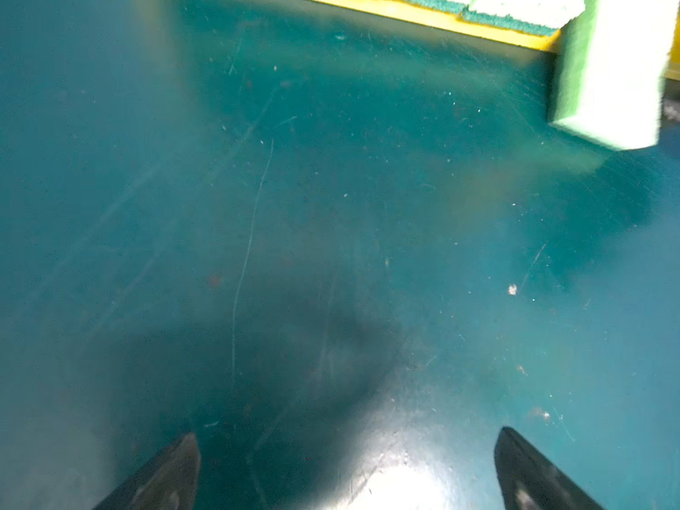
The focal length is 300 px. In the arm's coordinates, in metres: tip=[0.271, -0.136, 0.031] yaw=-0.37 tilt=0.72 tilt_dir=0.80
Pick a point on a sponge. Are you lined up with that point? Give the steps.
Sponge: pixel (615, 55)
Where the gripper would land, going straight down: (323, 414)
Gap right in the picture ≈ 0.164 m
Gap up in the picture ≈ 0.173 m
Picture right, in the arm's axes = (cos(yaw), sin(yaw)) = (cos(-0.37), sin(-0.37)) = (0.932, -0.362)
Picture up, in the arm's axes = (-sin(yaw), cos(yaw)) = (0.362, 0.932)
Move = gap right × picture right + gap up × picture up = 0.164 × (0.932, -0.362) + 0.173 × (0.362, 0.932) = (0.215, 0.102) m
Target = tip + move = (0.271, -0.136) + (0.215, 0.102) = (0.486, -0.034) m
Distance to move = √(0.215² + 0.102²) = 0.238 m
Lined up (within 0.02 m)? 0.238 ≥ 0.02, so no
